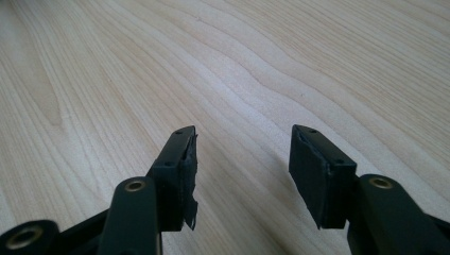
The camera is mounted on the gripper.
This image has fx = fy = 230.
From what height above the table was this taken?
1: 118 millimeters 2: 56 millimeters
1: 118 millimeters

